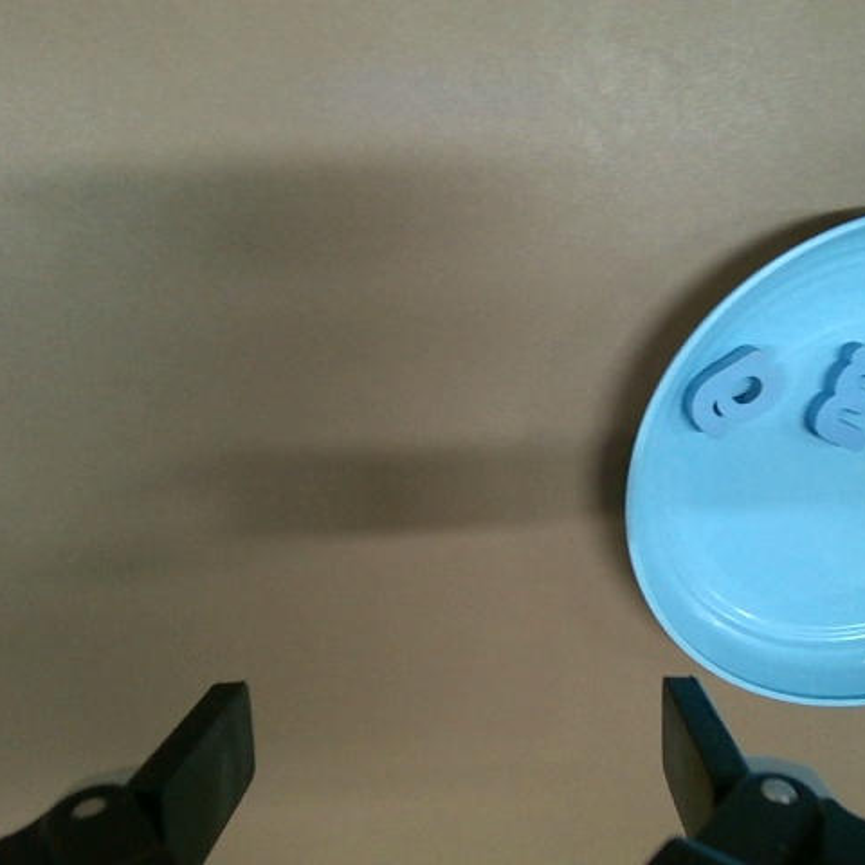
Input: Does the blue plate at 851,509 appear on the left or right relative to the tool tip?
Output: Right.
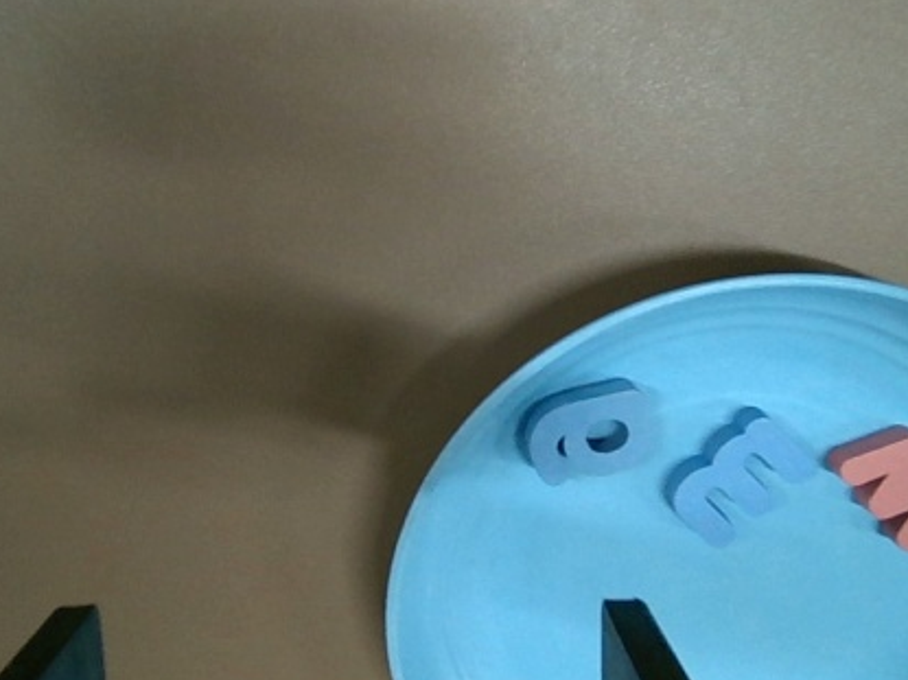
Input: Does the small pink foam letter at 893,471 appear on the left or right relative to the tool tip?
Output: Right.
